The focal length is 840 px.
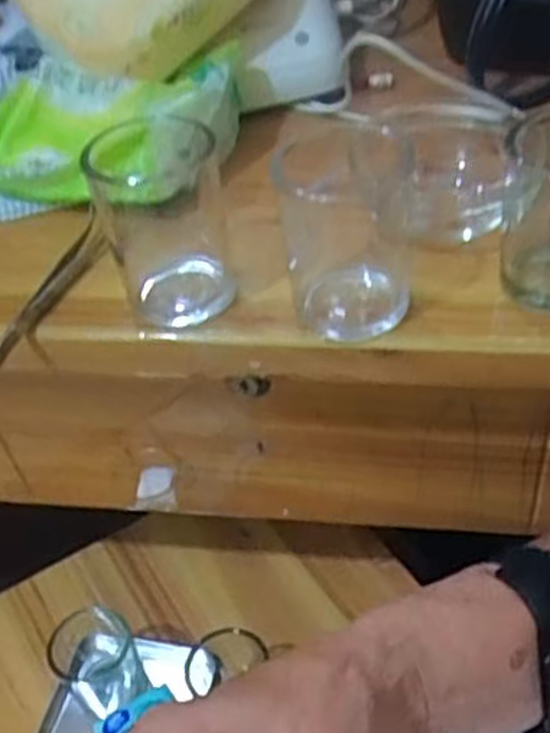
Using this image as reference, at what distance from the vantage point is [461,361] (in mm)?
363

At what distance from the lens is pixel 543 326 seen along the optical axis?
35.8cm

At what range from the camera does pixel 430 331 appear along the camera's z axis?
0.37m

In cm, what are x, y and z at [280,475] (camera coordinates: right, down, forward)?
(0.4, 6.5, 48.3)

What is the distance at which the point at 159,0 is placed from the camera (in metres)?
0.47

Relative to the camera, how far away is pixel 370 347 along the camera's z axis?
0.37 m

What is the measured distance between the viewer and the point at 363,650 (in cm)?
28.9

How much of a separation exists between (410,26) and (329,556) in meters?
0.38

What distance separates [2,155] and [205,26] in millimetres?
131

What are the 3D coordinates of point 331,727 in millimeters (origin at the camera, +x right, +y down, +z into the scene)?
(18, 115, 253)

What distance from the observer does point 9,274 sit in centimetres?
42.6

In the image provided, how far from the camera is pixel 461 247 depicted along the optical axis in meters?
0.40

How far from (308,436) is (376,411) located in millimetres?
44

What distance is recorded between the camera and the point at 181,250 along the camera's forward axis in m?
0.42

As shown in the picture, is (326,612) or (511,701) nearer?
(511,701)

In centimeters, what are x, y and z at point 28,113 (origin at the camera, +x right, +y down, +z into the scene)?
(-13.0, -13.0, 46.6)

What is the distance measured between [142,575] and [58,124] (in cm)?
32.9

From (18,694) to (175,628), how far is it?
11.6 centimetres

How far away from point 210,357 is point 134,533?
305 millimetres
